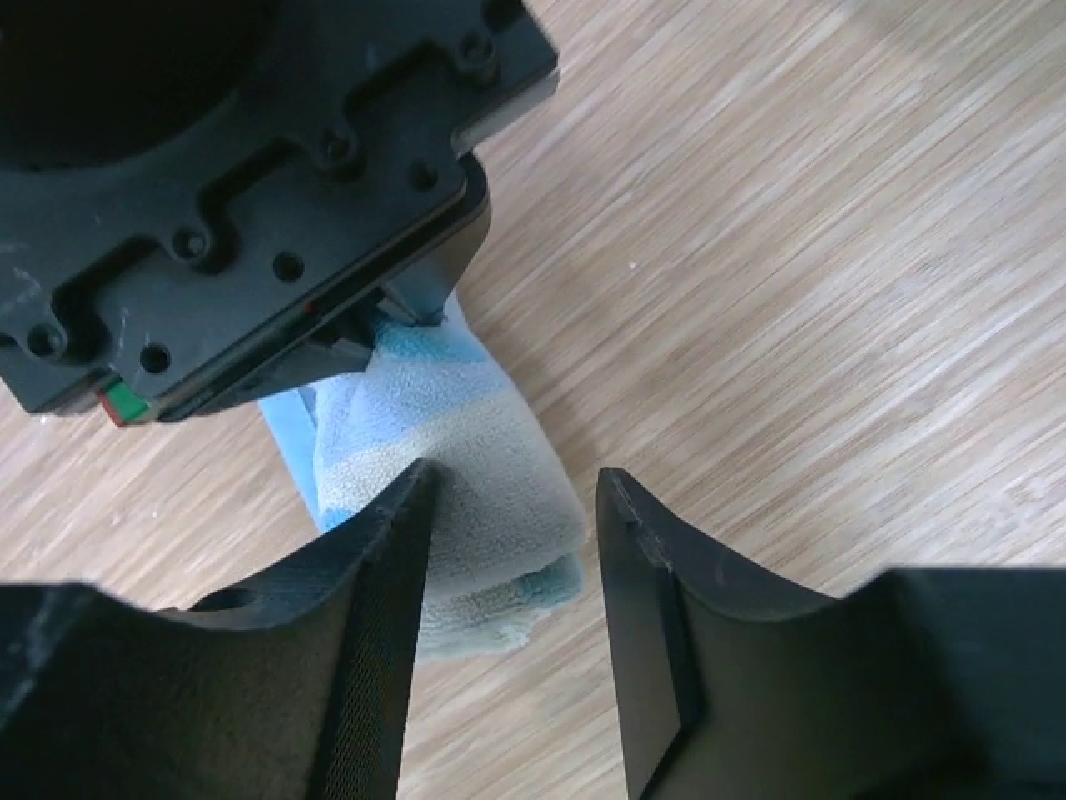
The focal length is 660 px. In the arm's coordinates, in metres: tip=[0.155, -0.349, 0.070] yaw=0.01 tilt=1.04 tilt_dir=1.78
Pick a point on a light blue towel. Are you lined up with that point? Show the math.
Light blue towel: at (435, 399)
Where the gripper would land if lowered vertically: (531, 484)
Error right in the image ≈ -0.020 m
Error up in the image ≈ 0.020 m
Image right, in the arm's axes = (cos(yaw), sin(yaw)) = (cos(0.01), sin(0.01)) = (1.000, 0.010)
Image up, in the arm's axes = (-sin(yaw), cos(yaw)) = (-0.010, 1.000)
Move = error right · image right + error up · image up = -0.020 · (1.000, 0.010) + 0.020 · (-0.010, 1.000) = (-0.020, 0.020) m
Target = tip + move = (0.155, -0.349) + (-0.020, 0.020) = (0.135, -0.329) m
Length of the move = √((-0.020)² + 0.020²) = 0.028 m
Lined up (within 0.02 m)? 0.028 ≥ 0.02, so no
